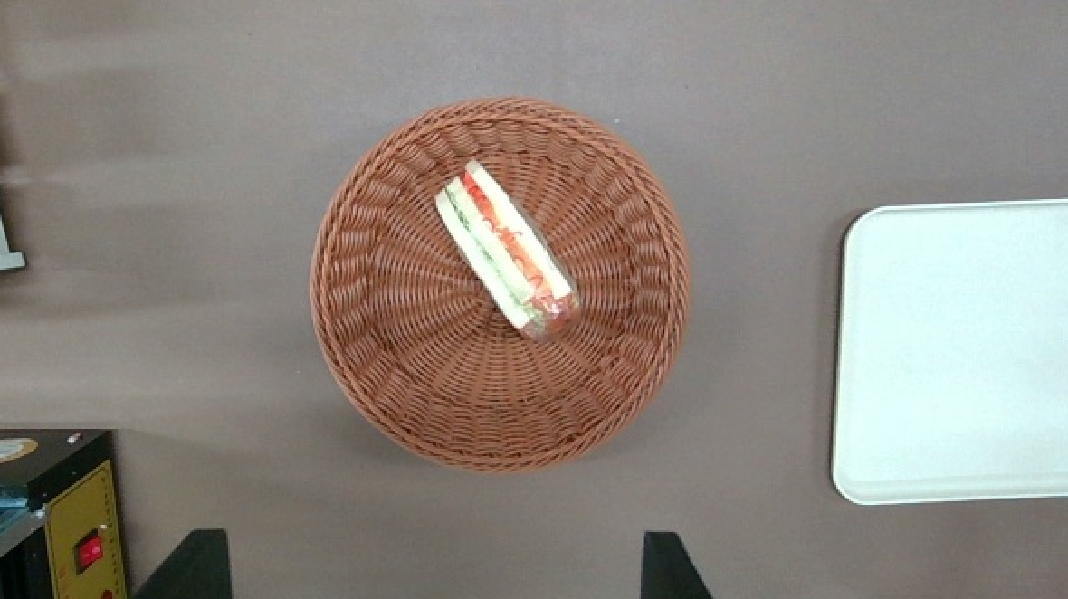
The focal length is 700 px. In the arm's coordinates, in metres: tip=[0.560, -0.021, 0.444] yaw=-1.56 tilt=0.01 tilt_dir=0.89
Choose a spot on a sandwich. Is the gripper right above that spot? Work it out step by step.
Sandwich: pixel (504, 248)
Going straight down, the gripper lands at: (481, 300)
Error right in the picture ≈ 0.018 m
Error up in the picture ≈ 0.048 m
Picture right, in the arm's axes = (cos(yaw), sin(yaw)) = (cos(-1.56), sin(-1.56)) = (0.011, -1.000)
Picture up, in the arm's axes = (-sin(yaw), cos(yaw)) = (1.000, 0.011)
Move = error right × picture right + error up × picture up = 0.018 × (0.011, -1.000) + 0.048 × (1.000, 0.011) = (0.048, -0.017) m
Target = tip + move = (0.560, -0.021) + (0.048, -0.017) = (0.608, -0.038) m
Length of the move = √(0.048² + (-0.017)²) = 0.051 m
Lined up (within 0.02 m)? 0.051 ≥ 0.02, so no
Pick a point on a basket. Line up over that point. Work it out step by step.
Basket: pixel (381, 328)
Going straight down, the gripper lands at: (481, 300)
Error right in the picture ≈ -0.085 m
Error up in the picture ≈ -0.023 m
Picture right, in the arm's axes = (cos(yaw), sin(yaw)) = (cos(-1.56), sin(-1.56)) = (0.011, -1.000)
Picture up, in the arm's axes = (-sin(yaw), cos(yaw)) = (1.000, 0.011)
Move = error right × picture right + error up × picture up = -0.085 × (0.011, -1.000) + (-0.023) × (1.000, 0.011) = (-0.024, 0.085) m
Target = tip + move = (0.560, -0.021) + (-0.024, 0.085) = (0.536, 0.064) m
Length of the move = √((-0.024)² + 0.085²) = 0.088 m
Already lined up (within 0.02 m)? 0.088 ≥ 0.02, so no
